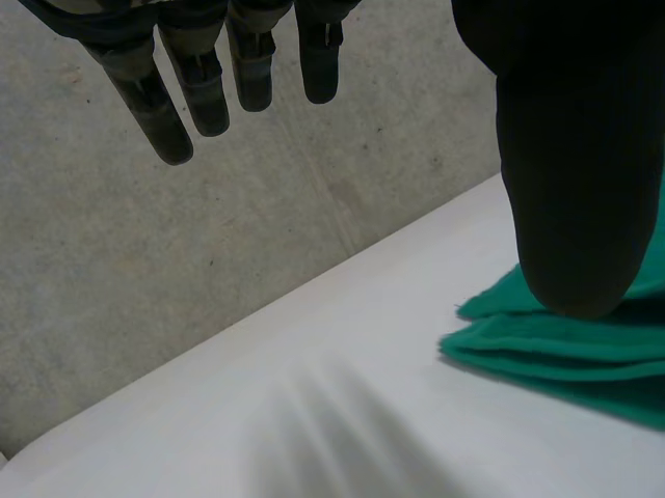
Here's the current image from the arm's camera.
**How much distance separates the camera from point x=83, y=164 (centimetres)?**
55.4 cm.

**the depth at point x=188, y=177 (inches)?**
23.6 in.

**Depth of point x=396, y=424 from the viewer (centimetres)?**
27.5 cm.

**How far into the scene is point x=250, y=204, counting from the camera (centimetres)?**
63.0 cm.

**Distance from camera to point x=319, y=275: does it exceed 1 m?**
No.

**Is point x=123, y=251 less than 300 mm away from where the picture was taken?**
No.

